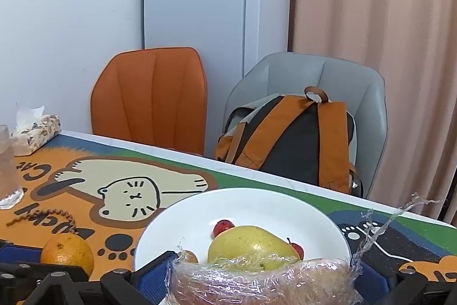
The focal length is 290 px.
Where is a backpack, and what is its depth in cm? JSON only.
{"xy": [299, 138], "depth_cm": 67.1}
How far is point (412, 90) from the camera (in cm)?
120.9
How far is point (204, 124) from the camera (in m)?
1.01
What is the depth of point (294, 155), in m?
0.66
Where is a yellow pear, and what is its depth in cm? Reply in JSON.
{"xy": [252, 244], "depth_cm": 23.7}
